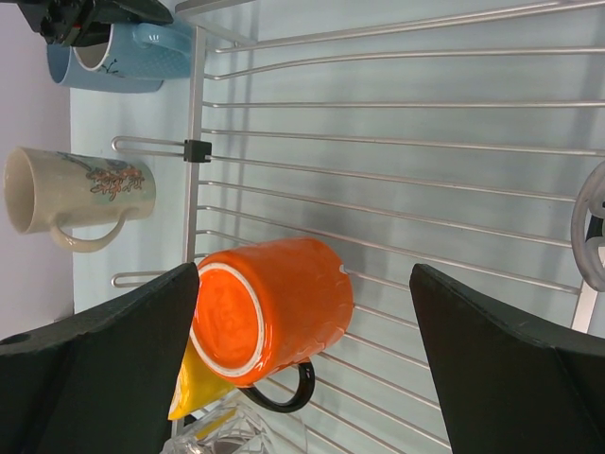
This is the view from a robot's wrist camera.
**Question:** right shift needed to reach the rack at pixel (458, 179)? Write 1 for yes and 0 for no.
**Answer:** 1

**Question:** How far is the yellow cup from the end of the gripper fingers? Answer in centimeters.
**Answer:** Measured at the fingertips, my distance to the yellow cup is 16.5 centimetres.

**Question:** How close are the fingertips to the orange mug, distance-wise? Answer in centimeters.
**Answer:** The Euclidean distance from the gripper fingertips to the orange mug is 6.5 centimetres.

**Question:** How far must the jaws travel forward to reach the level of the rack? Answer in centimeters.
**Answer:** Looking down the gripper's axis, the fingertips are behind the rack by 10.9 centimetres.

